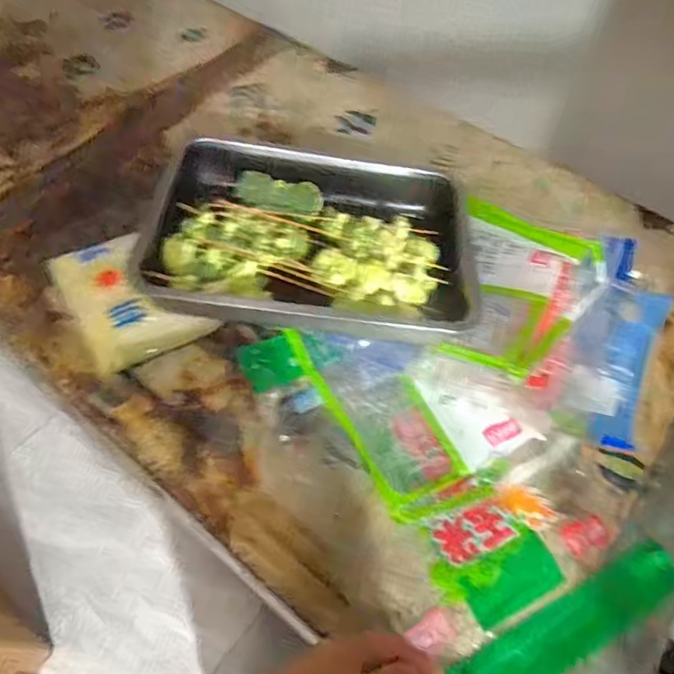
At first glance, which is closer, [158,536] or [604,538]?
[604,538]

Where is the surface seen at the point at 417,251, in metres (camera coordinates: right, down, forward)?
(0.101, -0.109, 0.702)

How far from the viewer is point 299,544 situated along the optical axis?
0.593m

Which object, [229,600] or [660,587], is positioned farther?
[229,600]

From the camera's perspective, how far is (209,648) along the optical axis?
1363 millimetres

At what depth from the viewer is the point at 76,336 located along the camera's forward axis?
687 millimetres

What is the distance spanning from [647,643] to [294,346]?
484 mm

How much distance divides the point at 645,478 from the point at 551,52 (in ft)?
2.715

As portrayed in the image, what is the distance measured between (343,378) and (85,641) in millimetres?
1070

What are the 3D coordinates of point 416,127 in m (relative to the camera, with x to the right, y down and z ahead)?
(0.136, -0.363, 0.952)

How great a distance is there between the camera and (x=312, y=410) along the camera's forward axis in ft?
2.231

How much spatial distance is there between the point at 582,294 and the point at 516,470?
0.236 metres

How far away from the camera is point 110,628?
1309 mm

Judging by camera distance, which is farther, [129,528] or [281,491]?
[129,528]

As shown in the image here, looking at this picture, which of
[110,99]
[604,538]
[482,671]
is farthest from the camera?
[110,99]

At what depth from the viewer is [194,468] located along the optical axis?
64.4cm

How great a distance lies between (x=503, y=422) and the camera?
0.652 meters

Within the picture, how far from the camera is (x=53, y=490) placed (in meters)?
1.589

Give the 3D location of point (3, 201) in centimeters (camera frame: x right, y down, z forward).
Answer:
(-52.2, -21.2, 85.7)

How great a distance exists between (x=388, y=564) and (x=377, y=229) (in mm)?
394

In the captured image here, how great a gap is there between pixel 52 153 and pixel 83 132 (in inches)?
2.50

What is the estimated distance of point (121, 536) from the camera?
1404 mm

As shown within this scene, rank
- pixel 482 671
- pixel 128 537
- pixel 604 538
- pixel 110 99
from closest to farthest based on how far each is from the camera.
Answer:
1. pixel 482 671
2. pixel 604 538
3. pixel 110 99
4. pixel 128 537
